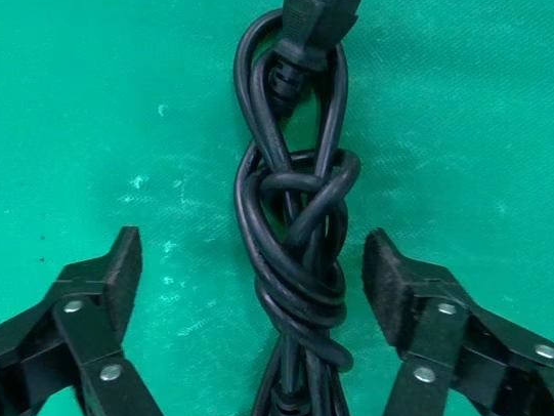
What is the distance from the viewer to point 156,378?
0.168 meters

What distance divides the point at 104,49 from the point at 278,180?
3.22 inches

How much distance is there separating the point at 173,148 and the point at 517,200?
0.125 m

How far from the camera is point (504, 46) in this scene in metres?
0.164

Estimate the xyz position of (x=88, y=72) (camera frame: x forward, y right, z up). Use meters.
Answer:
(0.159, -0.069, 0.050)

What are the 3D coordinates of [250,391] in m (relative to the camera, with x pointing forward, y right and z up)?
(0.169, -0.011, -0.071)

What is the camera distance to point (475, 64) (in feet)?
0.539

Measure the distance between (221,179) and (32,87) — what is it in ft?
0.258

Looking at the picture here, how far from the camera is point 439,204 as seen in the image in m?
0.168

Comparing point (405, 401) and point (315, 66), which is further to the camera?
point (315, 66)

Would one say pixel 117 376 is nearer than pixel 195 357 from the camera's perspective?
Yes

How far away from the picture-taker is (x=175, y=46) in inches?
6.28

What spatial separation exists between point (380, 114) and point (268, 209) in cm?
5.3

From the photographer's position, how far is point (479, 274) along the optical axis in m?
0.170

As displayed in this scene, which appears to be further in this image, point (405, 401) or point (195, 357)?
point (195, 357)

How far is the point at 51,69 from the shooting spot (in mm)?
158

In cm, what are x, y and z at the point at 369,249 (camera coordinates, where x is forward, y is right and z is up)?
(15.7, 3.1, -1.4)

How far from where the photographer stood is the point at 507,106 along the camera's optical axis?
166 mm

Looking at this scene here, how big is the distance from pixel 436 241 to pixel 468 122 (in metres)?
0.043

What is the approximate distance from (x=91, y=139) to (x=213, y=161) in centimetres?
4.6

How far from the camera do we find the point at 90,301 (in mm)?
109
